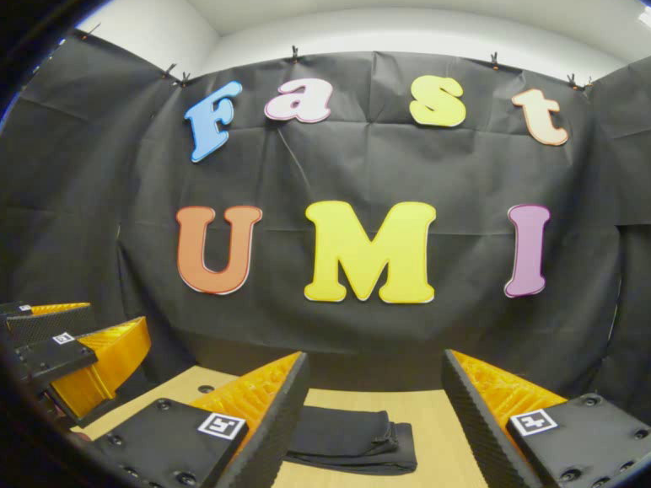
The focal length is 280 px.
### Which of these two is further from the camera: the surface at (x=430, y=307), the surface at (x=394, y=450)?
surface at (x=430, y=307)

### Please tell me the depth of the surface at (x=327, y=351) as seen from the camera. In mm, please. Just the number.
750

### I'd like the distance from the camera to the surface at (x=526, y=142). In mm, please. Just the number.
662

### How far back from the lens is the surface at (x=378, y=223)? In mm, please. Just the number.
768

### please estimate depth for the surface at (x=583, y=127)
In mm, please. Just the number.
571

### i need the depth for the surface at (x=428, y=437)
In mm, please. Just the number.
446

